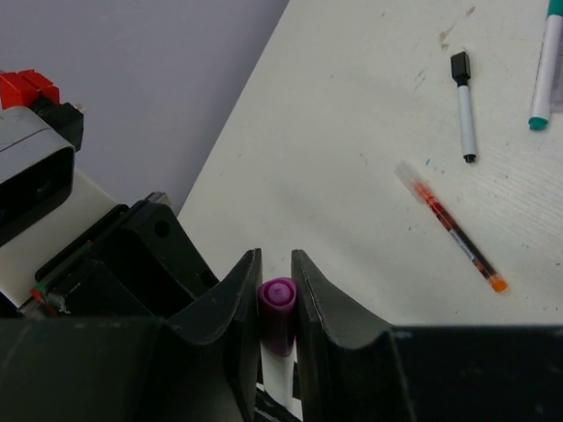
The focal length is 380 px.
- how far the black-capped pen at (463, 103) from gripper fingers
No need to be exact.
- 268 mm
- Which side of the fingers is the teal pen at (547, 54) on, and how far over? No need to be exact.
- right by 208 mm
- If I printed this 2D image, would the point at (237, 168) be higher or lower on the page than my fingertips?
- higher
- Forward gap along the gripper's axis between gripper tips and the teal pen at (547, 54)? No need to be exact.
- 188 mm
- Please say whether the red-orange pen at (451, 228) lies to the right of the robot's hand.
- yes
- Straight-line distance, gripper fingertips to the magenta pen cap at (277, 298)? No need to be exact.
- 38 mm
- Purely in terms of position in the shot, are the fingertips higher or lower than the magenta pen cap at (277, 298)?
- higher
